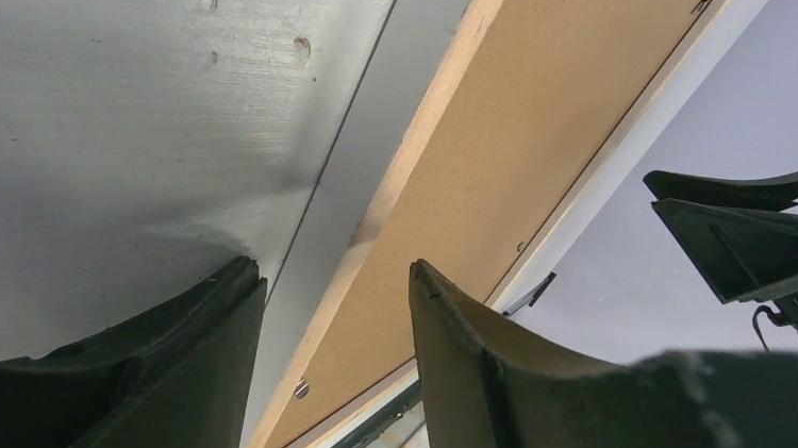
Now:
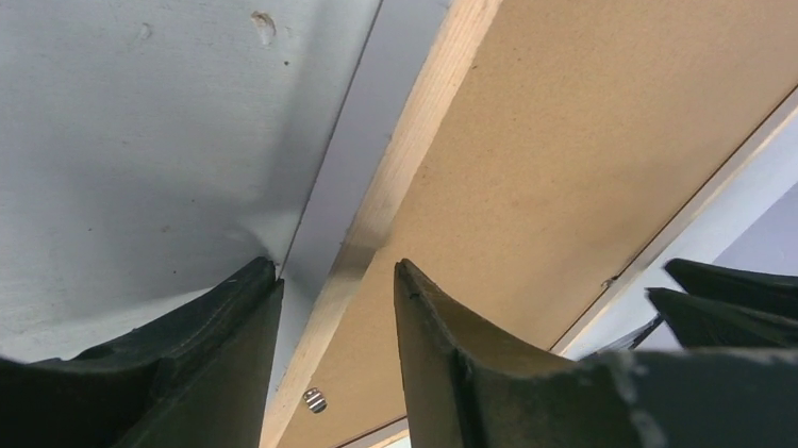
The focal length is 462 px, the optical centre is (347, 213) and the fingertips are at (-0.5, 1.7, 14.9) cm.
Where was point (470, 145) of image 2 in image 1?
[443, 141]
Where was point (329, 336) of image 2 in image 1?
[326, 326]
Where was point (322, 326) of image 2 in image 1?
[324, 316]
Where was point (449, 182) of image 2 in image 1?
[423, 175]
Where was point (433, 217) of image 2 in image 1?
[405, 204]
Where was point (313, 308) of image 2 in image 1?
[320, 300]
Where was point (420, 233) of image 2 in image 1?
[398, 221]
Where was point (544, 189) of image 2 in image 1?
[488, 173]
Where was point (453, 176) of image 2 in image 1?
[427, 169]
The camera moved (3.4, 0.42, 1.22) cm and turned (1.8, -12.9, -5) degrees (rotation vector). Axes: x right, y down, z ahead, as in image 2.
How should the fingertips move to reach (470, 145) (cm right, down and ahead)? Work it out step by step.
In image 1: (443, 141)
Lens distortion: small
Without the rotation = (443, 141) rotated by (-1.8, 12.9, 5) degrees = (564, 165)
Parallax in x = 564 - 470 = 94 px
Pixels from centre = 564 - 347 = 217 px
Depth = (focal length * move right - pixels from centre * move ahead) / parallax = (462 * 3.4 - 217 * 1.22) / 94 = (1570.8 - 264.74) / 94 = 1306.06 / 94 = 13.9 cm
Right of the camera = (x - centre x) * depth / focal length = (470 - 347) * 13.9 / 462 = 3.7 cm
Down from the camera = (y - centre y) * depth / focal length = (145 - 213) * 13.9 / 462 = -2.0 cm
From the fingertips = (right, down, depth) - fingertips = (3.7, -2.0, 13.9) - (-0.5, 1.7, 14.9) = (4.2, -3.7, -1.0) cm
If I closed now, would that point be between the fingertips? no
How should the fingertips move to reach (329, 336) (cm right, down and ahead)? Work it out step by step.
In image 1: (326, 326)
Lens distortion: small
Without the rotation = (326, 326) rotated by (-1.8, 12.9, 5) degrees = (420, 345)
Parallax in x = 420 - 329 = 91 px
Pixels from centre = 420 - 347 = 73 px
Depth = (focal length * move right - pixels from centre * move ahead) / parallax = (462 * 3.4 - 73 * 1.22) / 91 = (1570.8 - 89.06) / 91 = 1481.74 / 91 = 16.3 cm
Right of the camera = (x - centre x) * depth / focal length = (329 - 347) * 16.3 / 462 = -0.6 cm
Down from the camera = (y - centre y) * depth / focal length = (336 - 213) * 16.3 / 462 = 4.3 cm
From the fingertips = (right, down, depth) - fingertips = (-0.6, 4.3, 16.3) - (-0.5, 1.7, 14.9) = (-0.1, 2.6, 1.4) cm
If I closed now, would that point be between the fingertips? no
